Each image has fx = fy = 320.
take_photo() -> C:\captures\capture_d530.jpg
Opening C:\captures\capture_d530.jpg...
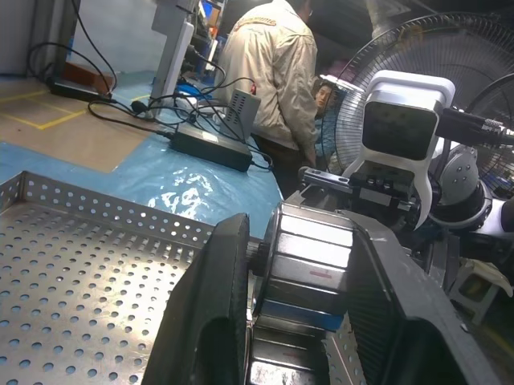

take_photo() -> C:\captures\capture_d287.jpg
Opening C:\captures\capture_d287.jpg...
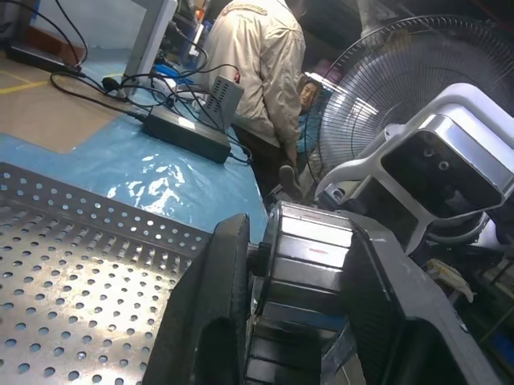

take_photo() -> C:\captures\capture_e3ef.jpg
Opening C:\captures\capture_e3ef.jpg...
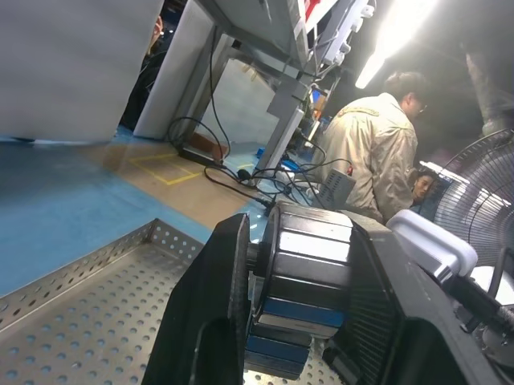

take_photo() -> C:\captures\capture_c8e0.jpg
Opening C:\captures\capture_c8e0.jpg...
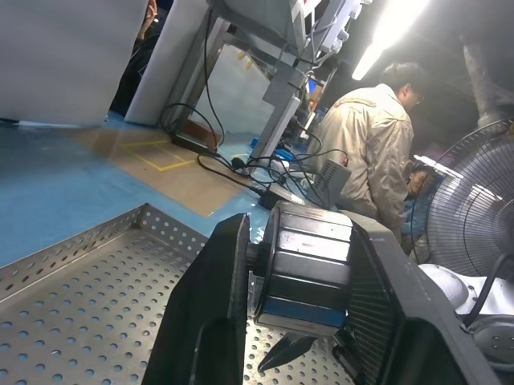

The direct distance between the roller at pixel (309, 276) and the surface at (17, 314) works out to 27.2 cm.
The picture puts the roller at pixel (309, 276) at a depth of 8.3 cm.
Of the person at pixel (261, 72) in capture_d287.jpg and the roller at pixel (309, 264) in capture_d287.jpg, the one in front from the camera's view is the roller.
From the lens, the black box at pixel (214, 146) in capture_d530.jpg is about 79.7 cm away.
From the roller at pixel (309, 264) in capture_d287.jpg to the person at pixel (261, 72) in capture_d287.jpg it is 136.7 cm.
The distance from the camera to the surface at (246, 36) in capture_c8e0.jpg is 103.9 cm.
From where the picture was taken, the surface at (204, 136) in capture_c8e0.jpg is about 106.2 cm away.
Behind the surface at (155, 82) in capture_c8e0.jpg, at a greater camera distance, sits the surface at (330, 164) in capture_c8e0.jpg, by 25.8 cm.
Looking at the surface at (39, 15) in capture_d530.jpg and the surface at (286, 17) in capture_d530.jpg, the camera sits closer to the surface at (39, 15) in capture_d530.jpg.
